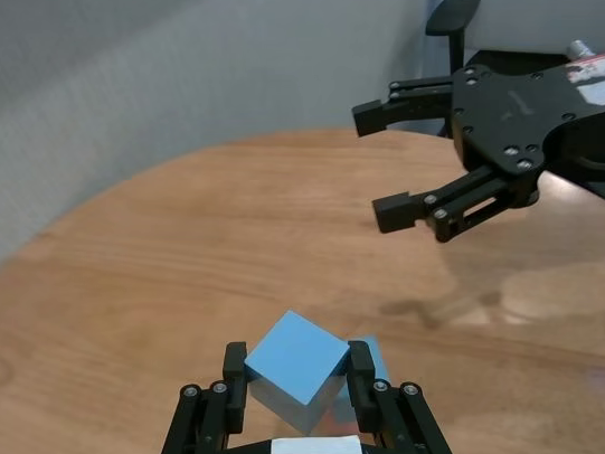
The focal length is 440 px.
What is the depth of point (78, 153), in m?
0.462
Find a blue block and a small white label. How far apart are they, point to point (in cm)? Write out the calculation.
Blue block: at (295, 365), depth ≈ 15.8 cm
Small white label: at (309, 446), depth ≈ 11.7 cm
Difference across the image ≈ 1.0 cm
Depth difference = 15.8 - 11.7 = 4.1 cm
Total distance = √(difference across the image² + depth difference²) = √(1.0² + 4.1²) = 4.2 cm
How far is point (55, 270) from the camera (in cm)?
40.2
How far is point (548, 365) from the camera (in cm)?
25.7
